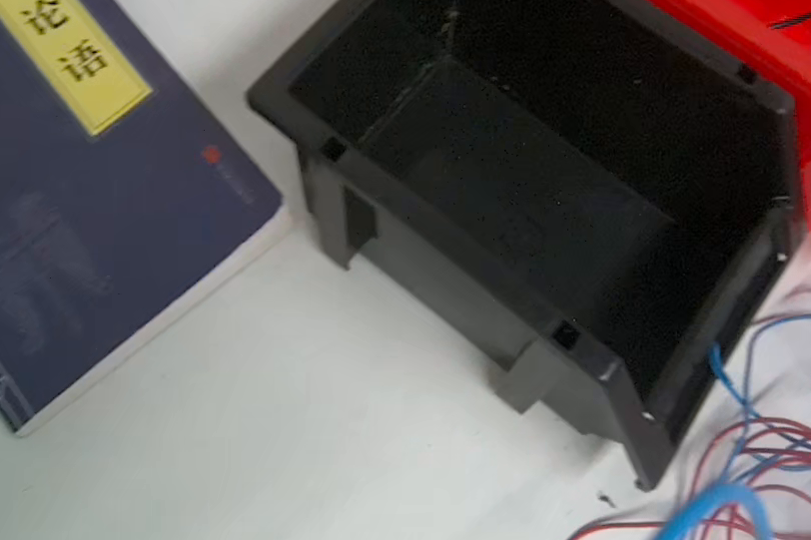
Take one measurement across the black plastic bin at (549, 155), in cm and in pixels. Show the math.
Real size: about 18.2 cm
Edges: (318, 22), (750, 318)
Size in pixels = sqrt((750 - 318)^2 + (318 - 22)^2) = 524 px
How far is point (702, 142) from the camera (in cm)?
25.4
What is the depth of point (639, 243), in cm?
29.0
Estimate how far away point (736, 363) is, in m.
0.280
